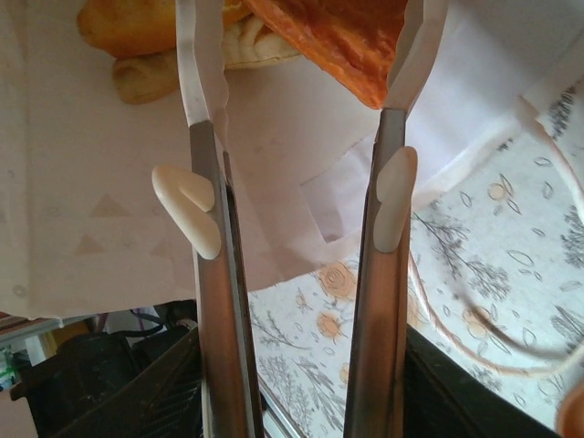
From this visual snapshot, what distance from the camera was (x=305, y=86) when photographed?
0.738 ft

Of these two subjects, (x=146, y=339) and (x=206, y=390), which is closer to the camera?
(x=206, y=390)

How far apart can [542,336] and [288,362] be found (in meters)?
0.190

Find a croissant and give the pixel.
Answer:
(342,46)

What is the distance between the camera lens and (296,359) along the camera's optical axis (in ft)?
0.945

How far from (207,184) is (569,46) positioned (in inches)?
5.88

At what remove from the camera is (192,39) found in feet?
0.304

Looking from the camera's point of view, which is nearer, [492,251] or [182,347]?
[182,347]

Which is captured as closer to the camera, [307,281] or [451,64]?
[451,64]

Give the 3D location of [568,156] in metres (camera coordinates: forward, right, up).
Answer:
(0.142, 0.111, 0.027)

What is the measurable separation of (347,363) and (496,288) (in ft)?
0.394

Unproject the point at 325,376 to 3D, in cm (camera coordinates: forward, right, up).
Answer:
(26.7, 2.4, -11.6)

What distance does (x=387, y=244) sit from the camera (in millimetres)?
77

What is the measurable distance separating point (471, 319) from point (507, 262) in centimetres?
3.7

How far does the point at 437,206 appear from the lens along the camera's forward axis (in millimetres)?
184

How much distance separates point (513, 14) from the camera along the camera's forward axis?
146 mm

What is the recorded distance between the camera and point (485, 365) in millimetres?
181

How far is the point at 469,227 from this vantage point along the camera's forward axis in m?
0.174
